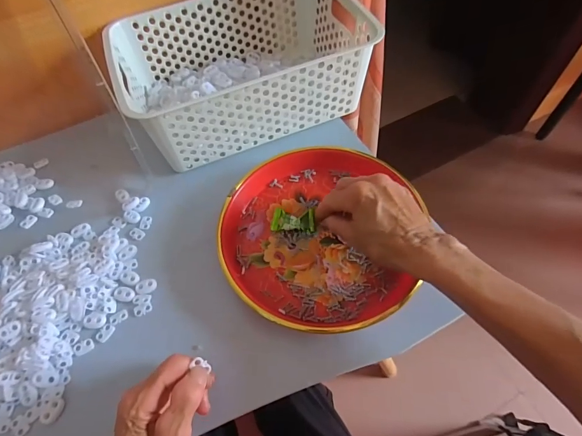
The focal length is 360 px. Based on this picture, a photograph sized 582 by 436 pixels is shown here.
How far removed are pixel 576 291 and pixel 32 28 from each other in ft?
6.056

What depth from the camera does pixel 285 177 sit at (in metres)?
0.447

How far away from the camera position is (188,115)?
39.0 centimetres

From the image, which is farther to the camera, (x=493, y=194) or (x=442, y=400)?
(x=493, y=194)

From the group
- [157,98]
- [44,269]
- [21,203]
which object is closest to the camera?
[44,269]

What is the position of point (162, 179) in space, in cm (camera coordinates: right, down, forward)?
(-16.7, -5.0, 45.8)

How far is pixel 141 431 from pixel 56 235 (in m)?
0.274

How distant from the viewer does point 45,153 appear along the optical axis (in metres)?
0.495

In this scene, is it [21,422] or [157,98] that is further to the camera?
[157,98]

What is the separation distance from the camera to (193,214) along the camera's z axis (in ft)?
1.440

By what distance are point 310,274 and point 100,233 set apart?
0.255 metres

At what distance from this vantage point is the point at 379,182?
0.334 m

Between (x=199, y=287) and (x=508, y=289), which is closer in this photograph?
(x=508, y=289)

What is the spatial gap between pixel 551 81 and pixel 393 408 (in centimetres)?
129.5

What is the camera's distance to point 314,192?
435 millimetres

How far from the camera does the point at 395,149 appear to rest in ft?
5.869

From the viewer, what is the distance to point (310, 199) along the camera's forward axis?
1.405ft

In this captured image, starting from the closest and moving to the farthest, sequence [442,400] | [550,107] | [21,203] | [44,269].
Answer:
[44,269], [21,203], [442,400], [550,107]

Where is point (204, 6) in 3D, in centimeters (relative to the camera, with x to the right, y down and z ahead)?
(-11.9, -29.0, 49.2)

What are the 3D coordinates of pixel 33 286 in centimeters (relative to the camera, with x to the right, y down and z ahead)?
(-27.7, 7.4, 37.3)

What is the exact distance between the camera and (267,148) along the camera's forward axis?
0.487m

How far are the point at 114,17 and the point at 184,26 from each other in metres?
0.092

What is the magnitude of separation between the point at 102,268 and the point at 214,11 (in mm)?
376
